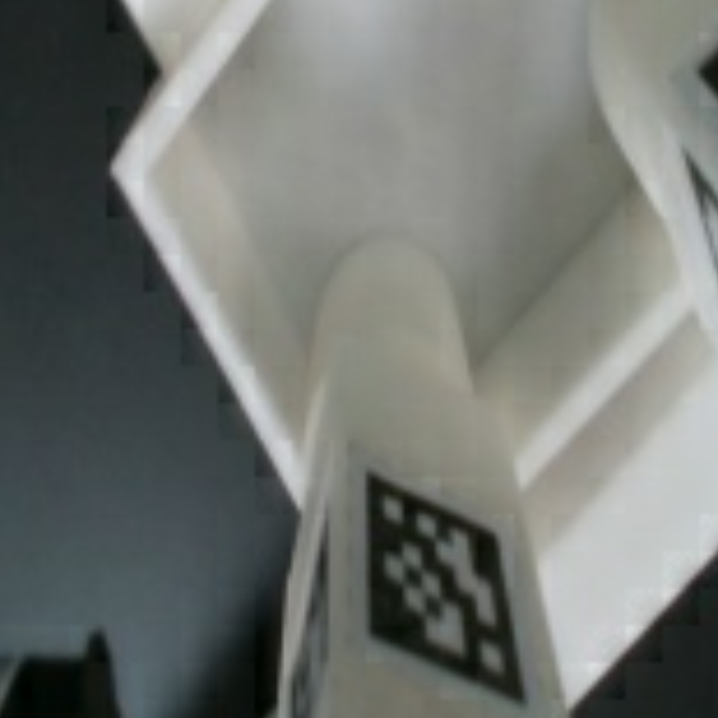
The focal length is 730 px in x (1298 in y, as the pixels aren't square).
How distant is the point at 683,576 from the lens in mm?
136

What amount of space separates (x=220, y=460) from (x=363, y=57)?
6.1cm

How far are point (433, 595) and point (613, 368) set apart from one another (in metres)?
0.059

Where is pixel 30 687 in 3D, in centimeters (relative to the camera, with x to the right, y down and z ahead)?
(-3.5, 2.0, 7.9)

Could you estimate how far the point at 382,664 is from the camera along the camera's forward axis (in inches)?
3.27

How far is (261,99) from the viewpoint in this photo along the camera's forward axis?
14.3 cm

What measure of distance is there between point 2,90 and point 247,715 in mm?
98

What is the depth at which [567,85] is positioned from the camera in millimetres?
143

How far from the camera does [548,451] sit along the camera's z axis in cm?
13.8

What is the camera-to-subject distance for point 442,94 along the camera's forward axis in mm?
143

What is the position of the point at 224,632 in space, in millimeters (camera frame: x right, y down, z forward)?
(-32, 37, 177)

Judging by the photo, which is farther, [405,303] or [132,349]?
[132,349]

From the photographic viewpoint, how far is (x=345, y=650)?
0.083 metres

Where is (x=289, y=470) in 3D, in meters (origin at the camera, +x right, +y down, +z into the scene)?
(-0.013, 0.011, 0.132)

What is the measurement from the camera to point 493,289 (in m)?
0.153

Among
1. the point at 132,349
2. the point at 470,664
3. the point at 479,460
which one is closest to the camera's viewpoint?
the point at 470,664

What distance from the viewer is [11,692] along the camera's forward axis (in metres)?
0.078

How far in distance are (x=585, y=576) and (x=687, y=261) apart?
0.041 metres

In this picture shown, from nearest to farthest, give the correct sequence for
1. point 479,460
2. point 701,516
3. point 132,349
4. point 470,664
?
1. point 470,664
2. point 479,460
3. point 701,516
4. point 132,349

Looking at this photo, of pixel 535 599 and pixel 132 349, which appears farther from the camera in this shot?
pixel 132 349

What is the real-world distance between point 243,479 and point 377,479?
7.0cm

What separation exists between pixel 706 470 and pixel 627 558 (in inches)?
0.65

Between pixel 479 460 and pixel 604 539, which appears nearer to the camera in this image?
pixel 479 460
